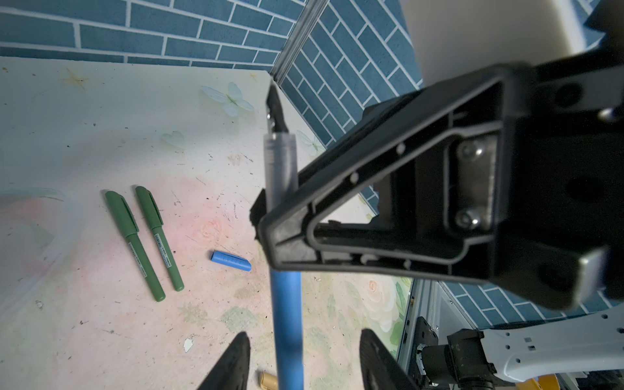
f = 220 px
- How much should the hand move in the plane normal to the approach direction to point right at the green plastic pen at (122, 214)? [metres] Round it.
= left by 0.22, then down by 0.03
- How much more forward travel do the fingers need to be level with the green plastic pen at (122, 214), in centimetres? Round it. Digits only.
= 18
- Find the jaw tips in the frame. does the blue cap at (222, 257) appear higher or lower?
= higher
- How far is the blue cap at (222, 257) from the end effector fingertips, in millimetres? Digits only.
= 247
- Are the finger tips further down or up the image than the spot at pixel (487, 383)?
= up
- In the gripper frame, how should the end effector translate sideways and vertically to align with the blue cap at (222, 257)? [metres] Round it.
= left by 0.11, then down by 0.11
